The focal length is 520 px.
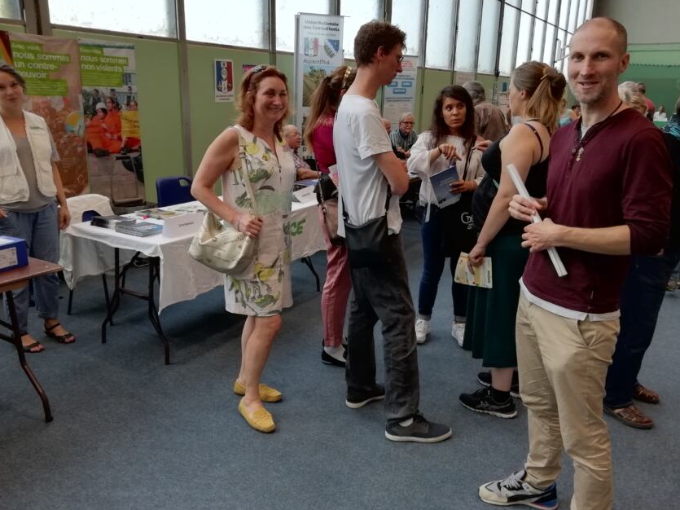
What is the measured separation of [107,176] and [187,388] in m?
2.33

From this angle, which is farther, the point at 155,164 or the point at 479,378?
the point at 155,164

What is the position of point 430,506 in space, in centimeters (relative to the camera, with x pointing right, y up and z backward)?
(30, -84, -177)

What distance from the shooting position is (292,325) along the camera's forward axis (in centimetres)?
320

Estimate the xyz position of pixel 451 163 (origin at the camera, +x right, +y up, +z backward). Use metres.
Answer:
(0.57, 0.47, -2.69)

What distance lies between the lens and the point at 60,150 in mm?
3720

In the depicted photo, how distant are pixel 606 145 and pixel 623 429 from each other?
1.56m

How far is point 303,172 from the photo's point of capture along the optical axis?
3.89 metres

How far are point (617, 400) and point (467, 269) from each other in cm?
90

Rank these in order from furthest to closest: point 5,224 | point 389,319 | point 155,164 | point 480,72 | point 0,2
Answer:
point 480,72 > point 155,164 > point 0,2 > point 5,224 > point 389,319

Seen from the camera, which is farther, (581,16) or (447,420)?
(581,16)

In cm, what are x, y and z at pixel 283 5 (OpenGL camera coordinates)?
(-58, 258, -537)

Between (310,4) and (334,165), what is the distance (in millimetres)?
4330

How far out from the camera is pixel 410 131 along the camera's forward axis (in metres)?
5.92

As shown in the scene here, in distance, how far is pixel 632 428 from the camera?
2.25 m

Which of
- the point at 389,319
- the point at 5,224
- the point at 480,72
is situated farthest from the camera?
the point at 480,72

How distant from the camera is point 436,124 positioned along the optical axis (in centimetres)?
270

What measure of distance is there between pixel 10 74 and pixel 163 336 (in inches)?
57.3

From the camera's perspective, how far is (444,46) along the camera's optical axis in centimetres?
852

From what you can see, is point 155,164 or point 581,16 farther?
point 581,16

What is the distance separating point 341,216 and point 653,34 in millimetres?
15514

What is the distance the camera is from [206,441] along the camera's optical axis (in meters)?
2.07

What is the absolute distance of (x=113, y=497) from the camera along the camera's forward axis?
177 cm
